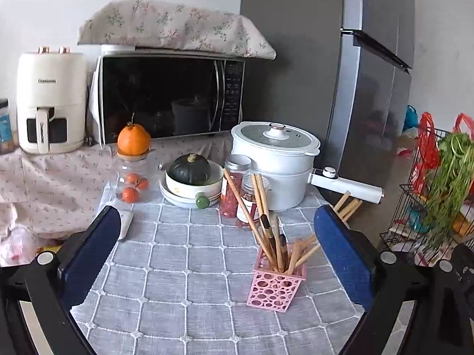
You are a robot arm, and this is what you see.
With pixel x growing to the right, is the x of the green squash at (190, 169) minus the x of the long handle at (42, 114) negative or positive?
positive

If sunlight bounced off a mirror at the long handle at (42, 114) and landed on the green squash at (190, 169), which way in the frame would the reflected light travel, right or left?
right

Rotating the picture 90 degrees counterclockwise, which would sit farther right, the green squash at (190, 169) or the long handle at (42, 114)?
the green squash

